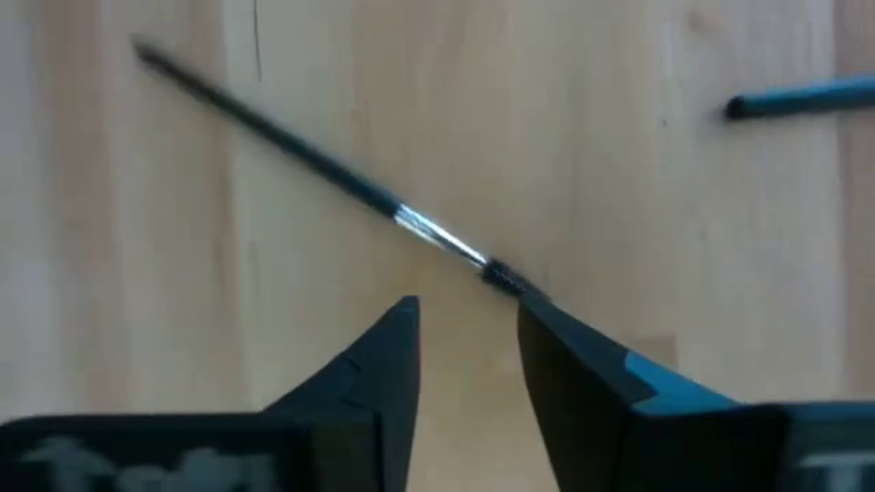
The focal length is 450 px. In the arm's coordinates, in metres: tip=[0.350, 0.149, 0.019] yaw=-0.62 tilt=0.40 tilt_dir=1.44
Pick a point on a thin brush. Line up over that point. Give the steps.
Thin brush: pixel (499, 275)
Spot straight below the gripper: (486, 303)
Error right in the picture: about 0.004 m
Error up in the picture: about 0.009 m
Picture right, in the arm's axes = (cos(yaw), sin(yaw)) = (cos(-0.62), sin(-0.62)) = (0.814, -0.581)
Picture up, in the arm's axes = (-sin(yaw), cos(yaw)) = (0.581, 0.814)
Move = error right * picture right + error up * picture up = 0.004 * (0.814, -0.581) + 0.009 * (0.581, 0.814) = (0.008, 0.005) m
New position = tip + move = (0.350, 0.149) + (0.008, 0.005) = (0.358, 0.154) m
Length of the move = sqrt(0.008^2 + 0.005^2) = 0.009 m
Already lined up (within 0.02 m)? 0.009 < 0.02, so yes
